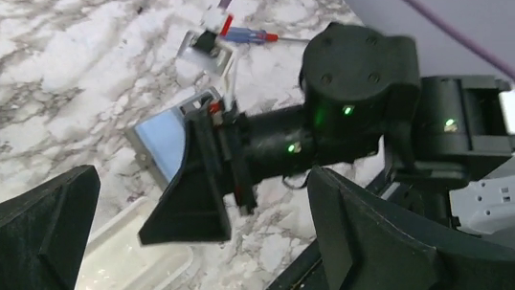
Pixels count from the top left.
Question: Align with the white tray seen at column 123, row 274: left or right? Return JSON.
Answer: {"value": "left"}

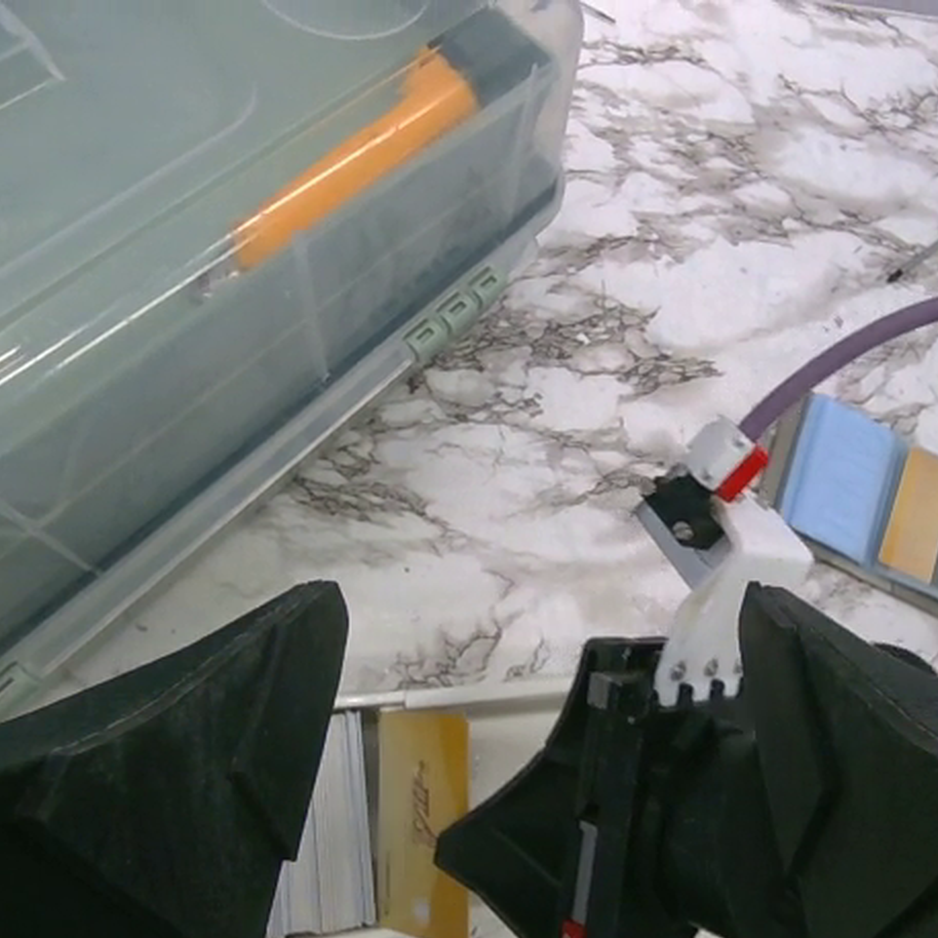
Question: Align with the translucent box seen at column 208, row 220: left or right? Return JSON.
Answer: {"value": "left"}

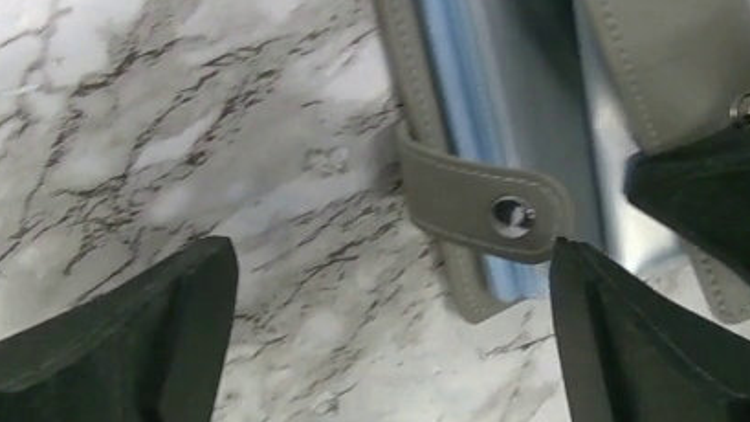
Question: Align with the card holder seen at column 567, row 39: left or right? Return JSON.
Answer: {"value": "right"}

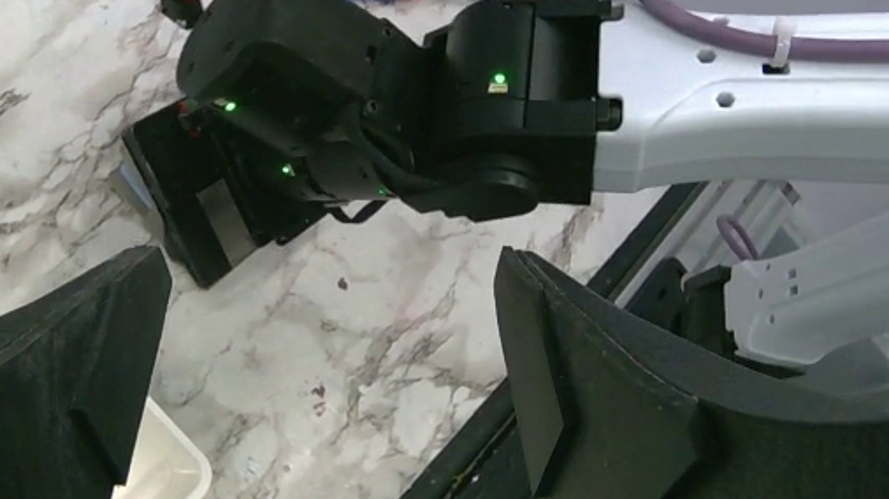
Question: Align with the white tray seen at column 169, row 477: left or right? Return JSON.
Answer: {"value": "left"}

